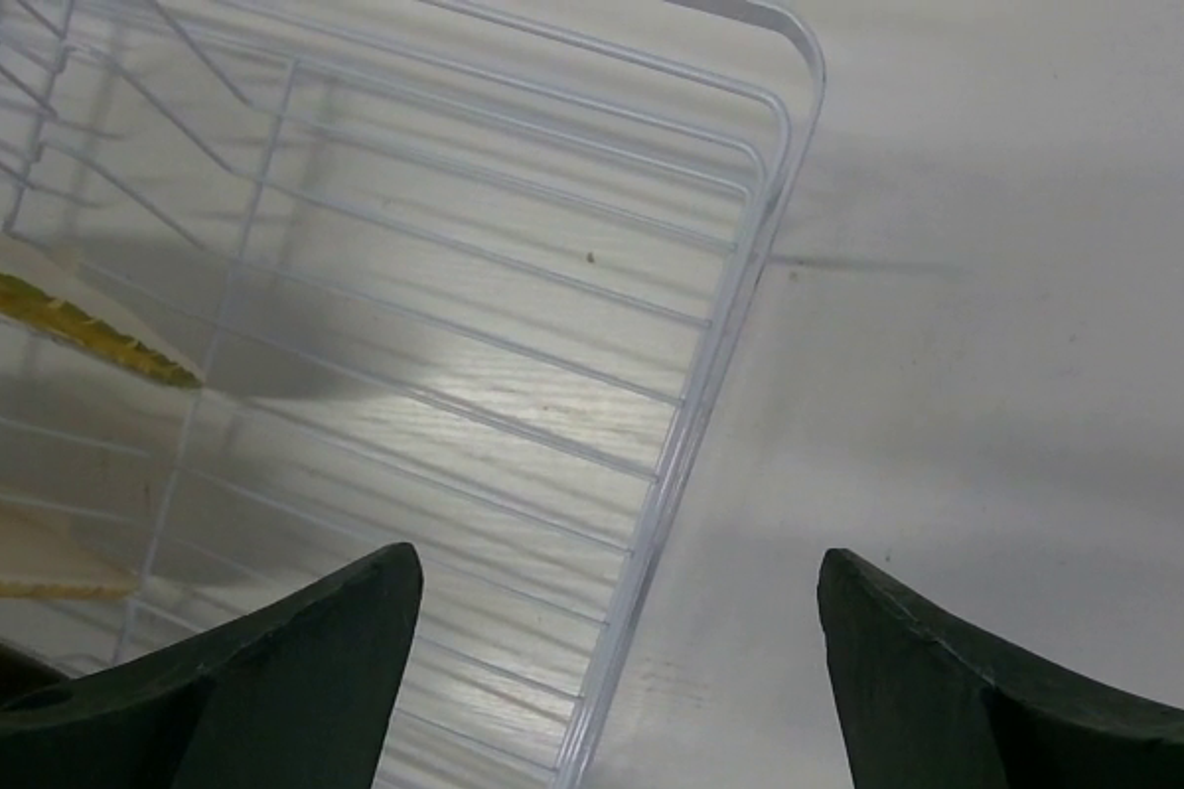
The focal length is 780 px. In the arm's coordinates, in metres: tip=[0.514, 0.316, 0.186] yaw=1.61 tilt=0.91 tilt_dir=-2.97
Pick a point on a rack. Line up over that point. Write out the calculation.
Rack: pixel (450, 237)
Going straight down, the gripper lands at: (705, 527)
Error right in the picture ≈ -0.102 m
Error up in the picture ≈ 0.118 m
Picture right, in the arm's axes = (cos(yaw), sin(yaw)) = (cos(1.61), sin(1.61)) = (-0.039, 0.999)
Picture up, in the arm's axes = (-sin(yaw), cos(yaw)) = (-0.999, -0.039)
Move = error right × picture right + error up × picture up = -0.102 × (-0.039, 0.999) + 0.118 × (-0.999, -0.039) = (-0.114, -0.106) m
New position = tip + move = (0.514, 0.316) + (-0.114, -0.106) = (0.400, 0.210) m
Length of the move = √((-0.114)² + (-0.106)²) = 0.156 m
Lined up before the move (within 0.02 m)? 0.156 ≥ 0.02, so no
